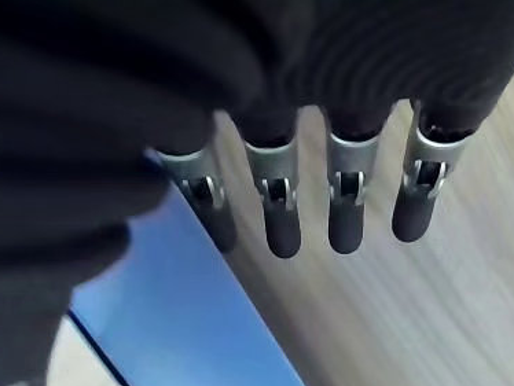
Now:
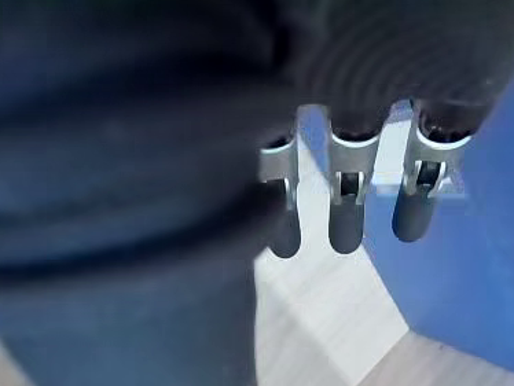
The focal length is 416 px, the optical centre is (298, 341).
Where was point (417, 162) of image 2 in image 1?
on the gripper
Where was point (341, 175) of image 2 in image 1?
on the gripper
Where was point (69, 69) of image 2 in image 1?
on the gripper
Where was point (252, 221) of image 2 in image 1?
on the gripper
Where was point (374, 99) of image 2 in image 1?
on the gripper
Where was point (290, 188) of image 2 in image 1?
on the gripper
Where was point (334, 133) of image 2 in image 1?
on the gripper
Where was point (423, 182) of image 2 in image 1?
on the gripper
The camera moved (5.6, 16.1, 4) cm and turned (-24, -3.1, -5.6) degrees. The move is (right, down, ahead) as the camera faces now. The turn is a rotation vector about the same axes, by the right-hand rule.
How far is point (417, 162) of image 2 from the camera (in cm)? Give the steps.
Same point in image 1: it moves with the camera, so can't triangulate
Depth by eye ≈ 13.4 cm
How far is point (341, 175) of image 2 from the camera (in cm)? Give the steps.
Same point in image 1: it moves with the camera, so can't triangulate
Depth by eye ≈ 15.3 cm
